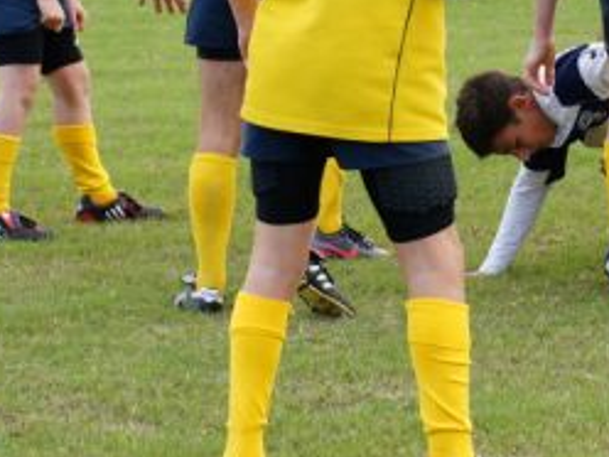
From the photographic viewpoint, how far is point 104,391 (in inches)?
500

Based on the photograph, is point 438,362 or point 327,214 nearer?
point 438,362

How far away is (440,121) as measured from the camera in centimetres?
1052

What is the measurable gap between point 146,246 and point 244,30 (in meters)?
5.89

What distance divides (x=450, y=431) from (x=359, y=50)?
87cm

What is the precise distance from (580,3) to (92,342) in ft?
61.5

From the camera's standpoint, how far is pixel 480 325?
14313 mm

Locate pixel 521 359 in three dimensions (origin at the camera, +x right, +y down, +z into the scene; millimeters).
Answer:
(626, 378, 13334)

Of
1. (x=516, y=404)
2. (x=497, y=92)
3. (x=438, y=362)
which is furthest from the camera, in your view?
(x=497, y=92)

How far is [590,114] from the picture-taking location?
1569 centimetres

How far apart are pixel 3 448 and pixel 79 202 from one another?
24.9 feet

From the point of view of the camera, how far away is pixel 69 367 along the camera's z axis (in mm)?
13325

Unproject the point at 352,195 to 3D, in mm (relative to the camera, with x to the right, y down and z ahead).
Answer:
(201, -139, 19428)

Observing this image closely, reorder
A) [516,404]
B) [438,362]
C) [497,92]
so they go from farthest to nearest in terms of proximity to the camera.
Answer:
1. [497,92]
2. [516,404]
3. [438,362]

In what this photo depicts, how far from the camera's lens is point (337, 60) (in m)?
10.2

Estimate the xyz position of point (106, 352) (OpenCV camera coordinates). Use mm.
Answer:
(-583, 366, 13712)

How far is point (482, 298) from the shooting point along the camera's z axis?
15.2 metres

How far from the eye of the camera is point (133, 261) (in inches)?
661

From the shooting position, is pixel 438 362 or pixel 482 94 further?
pixel 482 94

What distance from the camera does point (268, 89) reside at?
1038 centimetres

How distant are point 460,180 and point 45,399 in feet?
24.5

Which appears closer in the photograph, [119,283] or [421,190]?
[421,190]

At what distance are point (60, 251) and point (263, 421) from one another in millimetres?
6726
